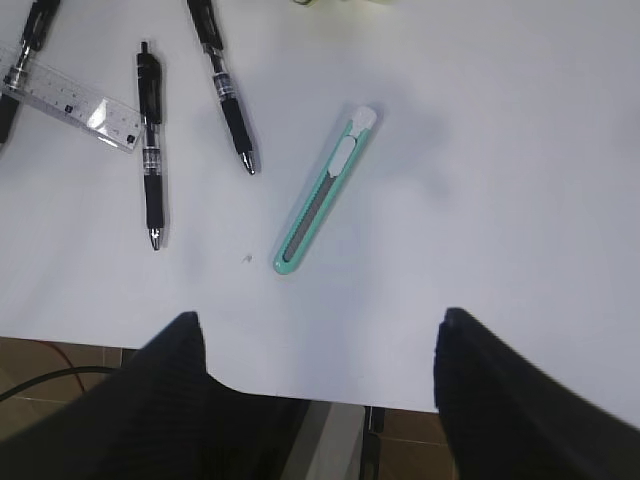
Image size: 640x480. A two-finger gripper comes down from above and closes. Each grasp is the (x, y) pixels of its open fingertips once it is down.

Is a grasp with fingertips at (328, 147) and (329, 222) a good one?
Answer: No

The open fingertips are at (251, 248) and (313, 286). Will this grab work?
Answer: No

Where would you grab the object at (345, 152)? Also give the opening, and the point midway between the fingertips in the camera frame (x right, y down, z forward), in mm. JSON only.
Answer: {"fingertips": [[300, 179], [347, 206]], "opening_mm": 38, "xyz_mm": [1, -20, 339]}

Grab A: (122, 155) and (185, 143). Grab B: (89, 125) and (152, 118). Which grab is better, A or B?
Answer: A

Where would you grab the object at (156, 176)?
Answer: [[132, 148], [174, 144]]

